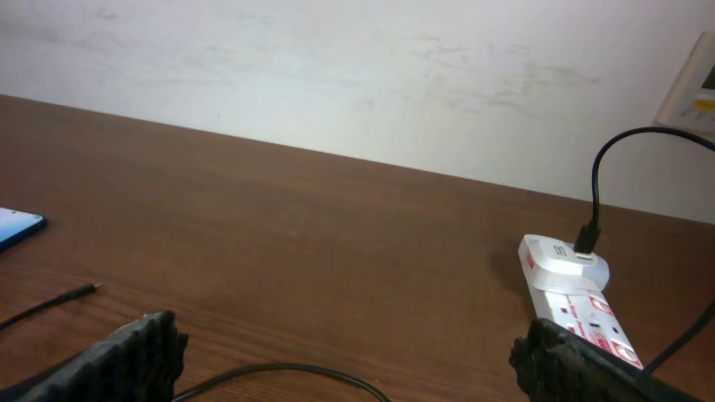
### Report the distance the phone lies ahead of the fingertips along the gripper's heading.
~25.2 cm

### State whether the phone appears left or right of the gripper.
left

